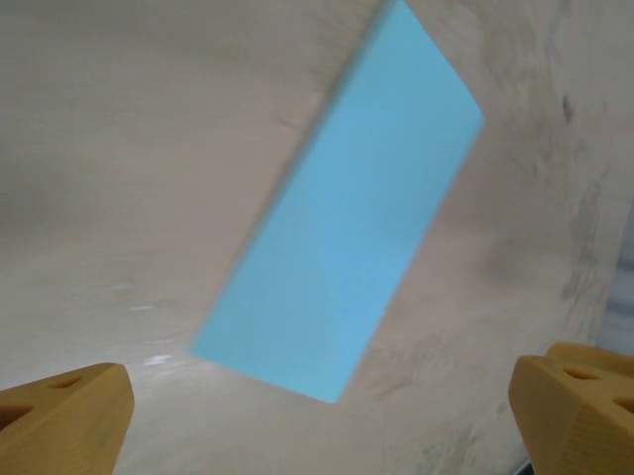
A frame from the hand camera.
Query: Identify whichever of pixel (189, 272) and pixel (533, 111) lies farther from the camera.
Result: Pixel (533, 111)
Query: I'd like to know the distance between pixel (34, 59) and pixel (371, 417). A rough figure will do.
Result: 260 mm
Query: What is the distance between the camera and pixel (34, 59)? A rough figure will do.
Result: 112 mm
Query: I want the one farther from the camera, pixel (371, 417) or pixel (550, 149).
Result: Pixel (550, 149)
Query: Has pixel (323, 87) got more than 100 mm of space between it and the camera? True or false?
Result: True
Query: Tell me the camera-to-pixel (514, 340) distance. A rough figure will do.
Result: 393 mm
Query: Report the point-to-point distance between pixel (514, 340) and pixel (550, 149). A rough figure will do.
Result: 192 mm
